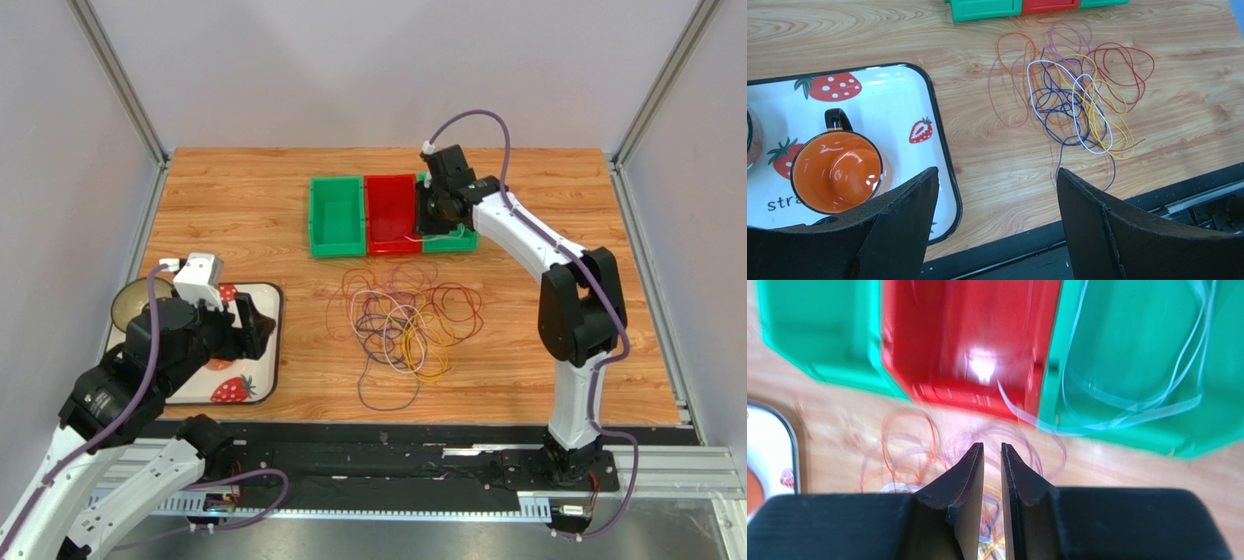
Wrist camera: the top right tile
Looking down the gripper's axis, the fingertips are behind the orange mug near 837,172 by 98 mm.
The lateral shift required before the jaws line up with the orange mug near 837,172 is 213 mm left.
